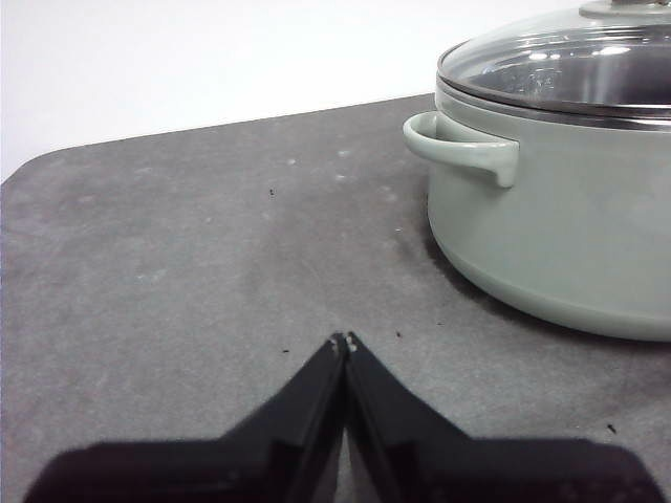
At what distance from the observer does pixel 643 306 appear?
0.787 ft

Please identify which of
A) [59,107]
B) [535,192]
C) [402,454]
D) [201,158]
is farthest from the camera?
[59,107]

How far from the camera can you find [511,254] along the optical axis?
0.892 ft

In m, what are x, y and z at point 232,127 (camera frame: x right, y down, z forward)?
(-0.171, -0.193, 0.738)

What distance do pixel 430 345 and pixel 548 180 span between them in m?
0.121

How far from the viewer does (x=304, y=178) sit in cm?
53.8

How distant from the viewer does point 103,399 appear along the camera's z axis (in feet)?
0.931

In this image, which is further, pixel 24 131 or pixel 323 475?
pixel 24 131

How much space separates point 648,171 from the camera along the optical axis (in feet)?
0.682

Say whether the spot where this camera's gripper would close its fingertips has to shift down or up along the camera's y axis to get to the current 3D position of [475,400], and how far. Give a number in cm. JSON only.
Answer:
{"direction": "down", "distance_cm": 5.3}

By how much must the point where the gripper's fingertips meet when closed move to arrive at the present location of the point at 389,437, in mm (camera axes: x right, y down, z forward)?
(8, 4, -54)

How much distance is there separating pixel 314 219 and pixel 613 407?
28.7cm

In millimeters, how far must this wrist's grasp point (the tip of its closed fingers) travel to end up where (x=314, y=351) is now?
174

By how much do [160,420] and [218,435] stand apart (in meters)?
0.037

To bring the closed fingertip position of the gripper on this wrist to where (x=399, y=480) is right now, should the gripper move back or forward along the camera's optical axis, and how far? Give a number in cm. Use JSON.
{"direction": "back", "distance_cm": 6.7}

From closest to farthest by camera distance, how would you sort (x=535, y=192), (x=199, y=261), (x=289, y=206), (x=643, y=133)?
(x=643, y=133) → (x=535, y=192) → (x=199, y=261) → (x=289, y=206)

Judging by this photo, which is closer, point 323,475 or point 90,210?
point 323,475

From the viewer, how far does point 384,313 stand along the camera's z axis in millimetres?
326

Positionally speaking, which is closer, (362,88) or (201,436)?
(201,436)

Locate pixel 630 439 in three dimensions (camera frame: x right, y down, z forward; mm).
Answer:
(137, 89, 227)

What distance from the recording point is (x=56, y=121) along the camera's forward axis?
2.304 ft

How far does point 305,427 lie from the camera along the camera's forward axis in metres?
0.082

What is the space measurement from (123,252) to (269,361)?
0.217 m

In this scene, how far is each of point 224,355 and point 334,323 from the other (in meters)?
0.075

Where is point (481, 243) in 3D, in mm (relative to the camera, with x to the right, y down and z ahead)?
(84, -5, 289)

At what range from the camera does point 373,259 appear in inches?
15.15

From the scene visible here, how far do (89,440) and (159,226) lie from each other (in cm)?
24.9
